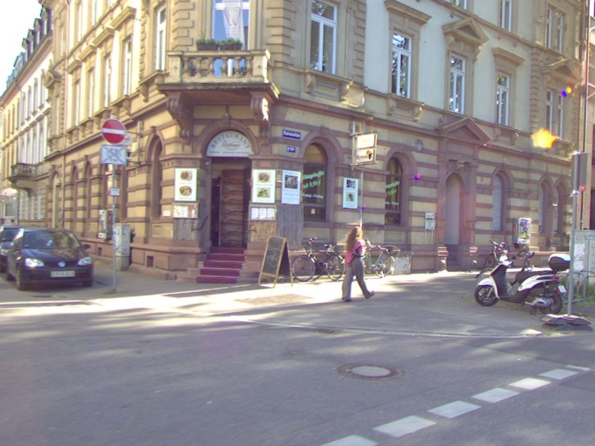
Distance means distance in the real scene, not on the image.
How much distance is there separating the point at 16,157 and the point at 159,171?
2978 centimetres

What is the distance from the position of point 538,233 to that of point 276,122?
14.5 meters

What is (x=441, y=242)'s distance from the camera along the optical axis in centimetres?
1958

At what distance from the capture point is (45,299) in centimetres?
1118

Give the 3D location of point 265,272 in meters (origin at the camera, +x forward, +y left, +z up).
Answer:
(14.92, 0.88, -1.31)

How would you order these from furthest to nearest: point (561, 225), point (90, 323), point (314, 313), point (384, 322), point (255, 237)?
point (561, 225), point (255, 237), point (314, 313), point (384, 322), point (90, 323)

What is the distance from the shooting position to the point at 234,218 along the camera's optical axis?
57.1 feet

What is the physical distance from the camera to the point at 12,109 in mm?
43744

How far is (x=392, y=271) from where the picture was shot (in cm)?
1800

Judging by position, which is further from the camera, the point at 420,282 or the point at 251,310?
the point at 420,282

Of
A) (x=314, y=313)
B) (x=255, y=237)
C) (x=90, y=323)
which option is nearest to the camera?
(x=90, y=323)

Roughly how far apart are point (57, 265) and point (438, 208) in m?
12.7

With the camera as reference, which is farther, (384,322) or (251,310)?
(251,310)

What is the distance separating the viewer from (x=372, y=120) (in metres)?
17.4

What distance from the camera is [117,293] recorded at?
12.4 metres

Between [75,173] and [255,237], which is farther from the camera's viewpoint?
[75,173]

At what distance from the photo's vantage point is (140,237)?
687 inches

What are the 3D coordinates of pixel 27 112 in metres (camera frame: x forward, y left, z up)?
(37.60, 18.39, 7.25)

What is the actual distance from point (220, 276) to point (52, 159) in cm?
1913

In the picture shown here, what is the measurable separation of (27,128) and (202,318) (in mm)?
33139

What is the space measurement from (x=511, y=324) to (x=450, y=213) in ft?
41.4

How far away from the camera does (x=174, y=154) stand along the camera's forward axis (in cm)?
1532

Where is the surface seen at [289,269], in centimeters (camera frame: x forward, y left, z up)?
(1442, 21, -117)
